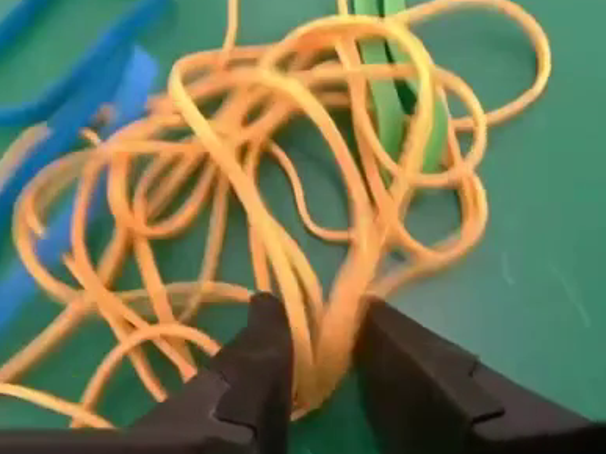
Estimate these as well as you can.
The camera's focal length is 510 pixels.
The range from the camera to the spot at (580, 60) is 13.4 cm.
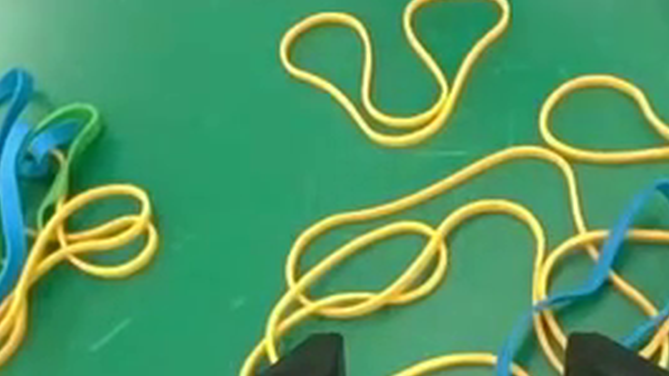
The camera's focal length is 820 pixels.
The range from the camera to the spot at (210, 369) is 23.5 cm.
